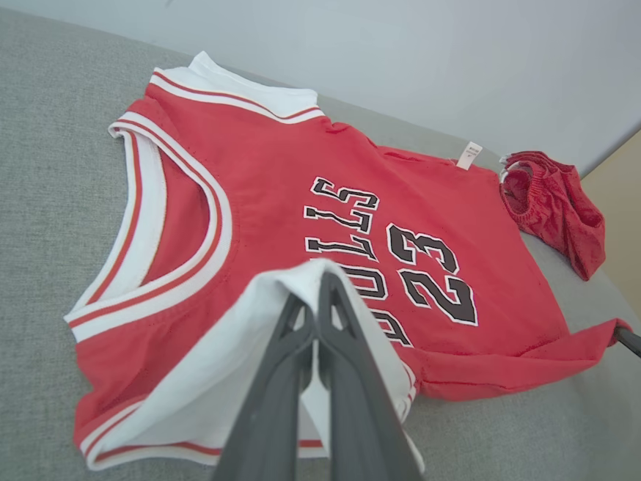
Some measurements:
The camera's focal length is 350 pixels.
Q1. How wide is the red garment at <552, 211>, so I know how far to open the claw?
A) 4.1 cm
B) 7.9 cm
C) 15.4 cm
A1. B

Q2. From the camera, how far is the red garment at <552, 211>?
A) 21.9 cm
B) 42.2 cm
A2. B

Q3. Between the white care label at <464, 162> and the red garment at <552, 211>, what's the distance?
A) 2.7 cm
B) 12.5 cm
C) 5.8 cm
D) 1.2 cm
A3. B

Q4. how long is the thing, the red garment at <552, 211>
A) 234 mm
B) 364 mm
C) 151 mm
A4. C

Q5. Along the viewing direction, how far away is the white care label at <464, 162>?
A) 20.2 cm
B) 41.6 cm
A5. B

